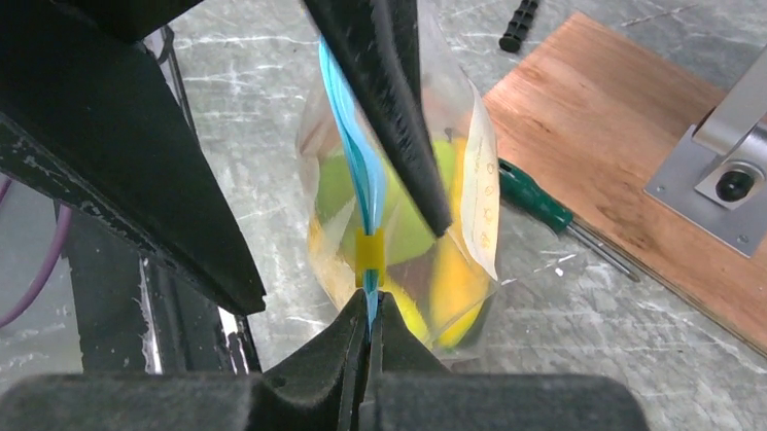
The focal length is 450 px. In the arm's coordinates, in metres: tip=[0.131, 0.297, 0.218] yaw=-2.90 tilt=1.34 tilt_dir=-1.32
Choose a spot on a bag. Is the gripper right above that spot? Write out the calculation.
Bag: at (442, 278)
Going straight down, the gripper lands at: (373, 300)
Offset right in the picture ≈ 0.032 m
Offset up in the picture ≈ 0.041 m
Picture right, in the arm's axes = (cos(yaw), sin(yaw)) = (cos(-2.90), sin(-2.90)) = (-0.971, -0.239)
Picture up, in the arm's axes = (-sin(yaw), cos(yaw)) = (0.239, -0.971)
Move = offset right × picture right + offset up × picture up = 0.032 × (-0.971, -0.239) + 0.041 × (0.239, -0.971) = (-0.021, -0.047) m
New position = tip + move = (0.131, 0.297) + (-0.021, -0.047) = (0.110, 0.250) m
Distance to move = √((-0.021)² + (-0.047)²) = 0.051 m
Lined up (within 0.02 m)? 0.051 ≥ 0.02, so no
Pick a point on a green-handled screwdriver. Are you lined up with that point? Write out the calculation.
Green-handled screwdriver: at (523, 192)
Going straight down, the gripper lands at: (373, 300)
Offset right in the picture ≈ 0.117 m
Offset up in the picture ≈ 0.165 m
Picture right, in the arm's axes = (cos(yaw), sin(yaw)) = (cos(-2.90), sin(-2.90)) = (-0.971, -0.239)
Picture up, in the arm's axes = (-sin(yaw), cos(yaw)) = (0.239, -0.971)
Move = offset right × picture right + offset up × picture up = 0.117 × (-0.971, -0.239) + 0.165 × (0.239, -0.971) = (-0.074, -0.188) m
New position = tip + move = (0.131, 0.297) + (-0.074, -0.188) = (0.057, 0.109) m
Distance to move = √((-0.074)² + (-0.188)²) = 0.202 m
Lined up (within 0.02 m)? 0.202 ≥ 0.02, so no
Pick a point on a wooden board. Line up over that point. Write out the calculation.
Wooden board: at (596, 105)
Going straight down, the gripper lands at: (373, 300)
Offset right in the picture ≈ 0.204 m
Offset up in the picture ≈ 0.270 m
Picture right, in the arm's axes = (cos(yaw), sin(yaw)) = (cos(-2.90), sin(-2.90)) = (-0.971, -0.239)
Picture up, in the arm's axes = (-sin(yaw), cos(yaw)) = (0.239, -0.971)
Move = offset right × picture right + offset up × picture up = 0.204 × (-0.971, -0.239) + 0.270 × (0.239, -0.971) = (-0.134, -0.311) m
New position = tip + move = (0.131, 0.297) + (-0.134, -0.311) = (-0.003, -0.014) m
Distance to move = √((-0.134)² + (-0.311)²) = 0.339 m
Lined up before moving (within 0.02 m)? 0.339 ≥ 0.02, so no
